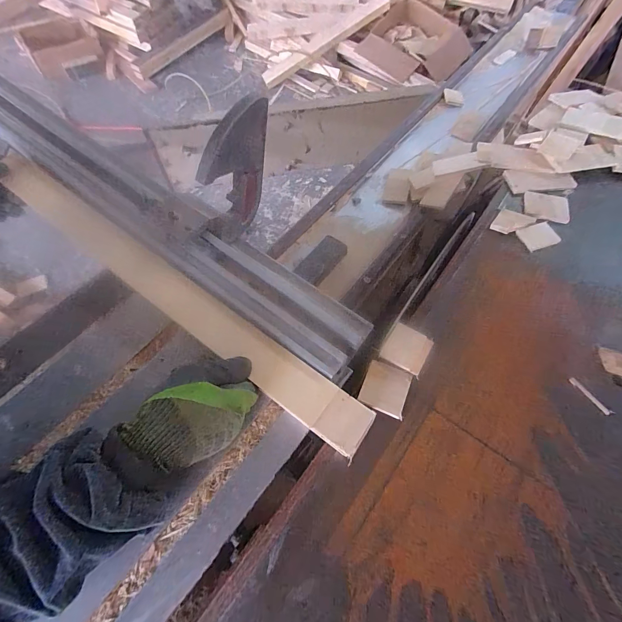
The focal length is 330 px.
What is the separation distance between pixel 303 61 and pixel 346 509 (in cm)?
287.2

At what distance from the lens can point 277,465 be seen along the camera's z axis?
14.07 inches

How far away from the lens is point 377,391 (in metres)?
0.38

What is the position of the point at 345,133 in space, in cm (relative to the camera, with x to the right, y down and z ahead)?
(12.9, -67.2, 126.0)

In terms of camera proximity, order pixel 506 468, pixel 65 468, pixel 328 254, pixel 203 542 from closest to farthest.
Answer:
pixel 65 468 < pixel 203 542 < pixel 506 468 < pixel 328 254

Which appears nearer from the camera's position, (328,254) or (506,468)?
(506,468)

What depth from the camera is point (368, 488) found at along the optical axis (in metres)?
0.35

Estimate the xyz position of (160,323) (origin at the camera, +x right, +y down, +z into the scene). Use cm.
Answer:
(-19.7, 1.6, 43.6)

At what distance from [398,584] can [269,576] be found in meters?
0.12

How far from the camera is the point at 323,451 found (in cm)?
36.2

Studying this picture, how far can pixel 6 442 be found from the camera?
36.5 cm

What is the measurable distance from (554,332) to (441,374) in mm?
183

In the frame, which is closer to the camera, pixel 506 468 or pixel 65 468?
pixel 65 468

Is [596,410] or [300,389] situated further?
[596,410]

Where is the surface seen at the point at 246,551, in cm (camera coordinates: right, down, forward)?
(-6.3, 23.3, 32.2)

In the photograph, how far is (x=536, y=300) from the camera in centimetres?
47.7

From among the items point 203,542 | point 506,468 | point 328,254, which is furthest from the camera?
point 328,254

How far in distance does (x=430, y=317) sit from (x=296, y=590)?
34.0 cm

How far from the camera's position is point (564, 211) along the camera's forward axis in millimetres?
550

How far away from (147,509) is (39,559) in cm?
7.1

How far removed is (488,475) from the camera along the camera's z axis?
357 millimetres

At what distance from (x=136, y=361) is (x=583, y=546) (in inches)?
20.53

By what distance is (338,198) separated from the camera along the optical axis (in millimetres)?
723
